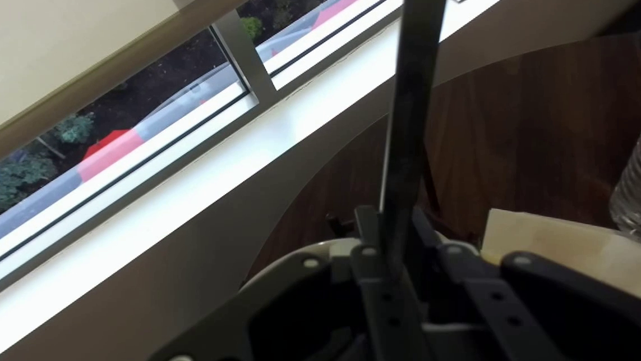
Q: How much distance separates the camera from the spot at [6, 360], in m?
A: 0.755m
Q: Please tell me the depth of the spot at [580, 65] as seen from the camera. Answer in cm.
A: 44.7cm
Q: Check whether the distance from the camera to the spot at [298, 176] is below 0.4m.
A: no
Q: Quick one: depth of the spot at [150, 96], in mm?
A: 874mm
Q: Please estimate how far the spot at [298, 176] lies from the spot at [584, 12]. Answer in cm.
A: 78.3cm
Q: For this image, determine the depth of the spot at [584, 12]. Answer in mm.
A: 977mm
